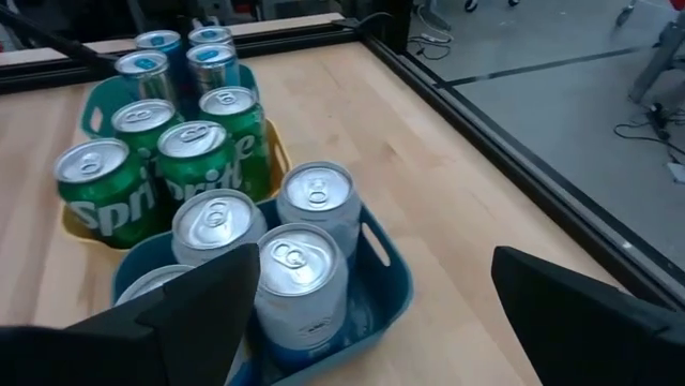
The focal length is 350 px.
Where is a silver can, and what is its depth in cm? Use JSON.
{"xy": [219, 221], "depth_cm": 23.4}
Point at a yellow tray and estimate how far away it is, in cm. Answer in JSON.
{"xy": [75, 229], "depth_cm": 28.4}
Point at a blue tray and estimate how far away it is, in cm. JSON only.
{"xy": [381, 290], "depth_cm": 30.4}
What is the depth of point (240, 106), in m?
0.329
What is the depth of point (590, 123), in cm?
192.4
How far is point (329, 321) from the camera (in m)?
0.224
